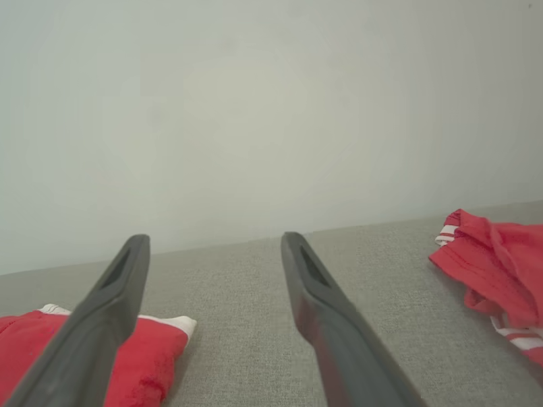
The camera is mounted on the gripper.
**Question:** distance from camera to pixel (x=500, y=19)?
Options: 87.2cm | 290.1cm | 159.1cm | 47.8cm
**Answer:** 47.8cm

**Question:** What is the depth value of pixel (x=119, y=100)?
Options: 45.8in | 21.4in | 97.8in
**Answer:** 21.4in

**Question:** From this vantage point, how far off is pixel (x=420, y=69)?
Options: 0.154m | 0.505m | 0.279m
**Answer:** 0.505m

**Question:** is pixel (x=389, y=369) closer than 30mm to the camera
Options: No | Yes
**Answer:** No

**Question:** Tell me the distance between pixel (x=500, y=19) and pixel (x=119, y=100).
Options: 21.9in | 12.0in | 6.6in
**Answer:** 21.9in

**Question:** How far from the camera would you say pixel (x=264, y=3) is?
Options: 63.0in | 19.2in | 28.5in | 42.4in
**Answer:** 19.2in

